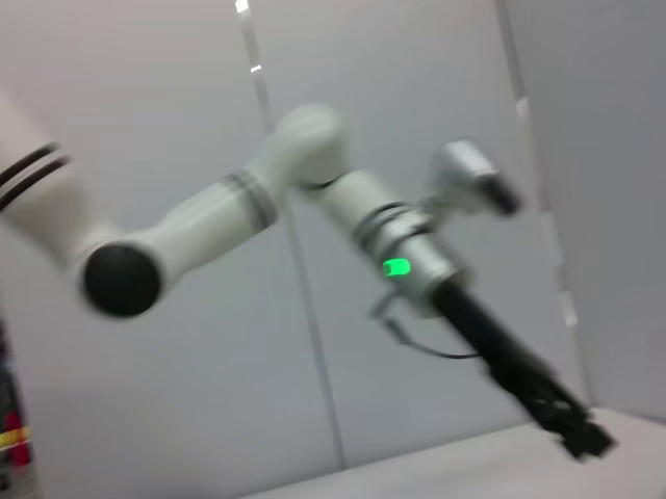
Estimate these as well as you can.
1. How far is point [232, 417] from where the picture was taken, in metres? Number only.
0.885
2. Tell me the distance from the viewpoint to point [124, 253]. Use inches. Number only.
19.9
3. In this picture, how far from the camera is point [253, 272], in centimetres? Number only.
89.9
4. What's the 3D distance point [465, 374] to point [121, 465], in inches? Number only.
19.9
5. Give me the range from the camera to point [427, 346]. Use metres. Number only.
0.951
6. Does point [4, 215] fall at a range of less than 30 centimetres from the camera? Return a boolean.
false
